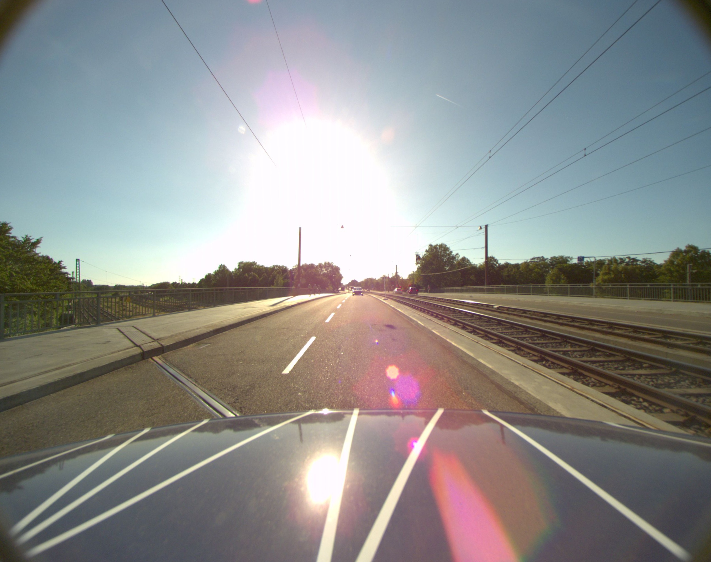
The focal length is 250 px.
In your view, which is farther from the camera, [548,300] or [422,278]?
[422,278]

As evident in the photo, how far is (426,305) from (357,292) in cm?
2396

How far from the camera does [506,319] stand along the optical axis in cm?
955

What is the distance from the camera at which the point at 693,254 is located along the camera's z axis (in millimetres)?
48297

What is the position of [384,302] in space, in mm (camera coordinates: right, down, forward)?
(2092, 1365, 18570)

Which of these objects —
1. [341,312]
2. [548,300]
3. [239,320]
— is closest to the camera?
[239,320]

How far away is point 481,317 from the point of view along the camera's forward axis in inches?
398

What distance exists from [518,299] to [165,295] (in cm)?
2813

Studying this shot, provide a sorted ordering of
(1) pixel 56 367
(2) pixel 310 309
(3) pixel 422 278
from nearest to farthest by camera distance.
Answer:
1. (1) pixel 56 367
2. (2) pixel 310 309
3. (3) pixel 422 278

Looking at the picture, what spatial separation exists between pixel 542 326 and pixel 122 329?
13.8 metres

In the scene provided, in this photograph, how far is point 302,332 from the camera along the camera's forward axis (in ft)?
28.4

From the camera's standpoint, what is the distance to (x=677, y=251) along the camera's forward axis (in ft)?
166

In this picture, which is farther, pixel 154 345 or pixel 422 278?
pixel 422 278

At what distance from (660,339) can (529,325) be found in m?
2.80

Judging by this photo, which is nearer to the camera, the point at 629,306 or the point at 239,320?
the point at 239,320

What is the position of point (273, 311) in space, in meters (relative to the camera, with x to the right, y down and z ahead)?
(-4.66, 1.56, 13.93)

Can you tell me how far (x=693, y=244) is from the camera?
162 ft

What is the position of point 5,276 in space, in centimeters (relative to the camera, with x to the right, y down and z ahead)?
(-2659, -55, 1889)

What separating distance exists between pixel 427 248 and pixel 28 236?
74806 mm

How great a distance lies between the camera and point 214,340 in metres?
7.77

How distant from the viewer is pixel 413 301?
21112mm

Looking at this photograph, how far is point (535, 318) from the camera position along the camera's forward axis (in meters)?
10.7

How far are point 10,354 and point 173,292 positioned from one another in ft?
23.0
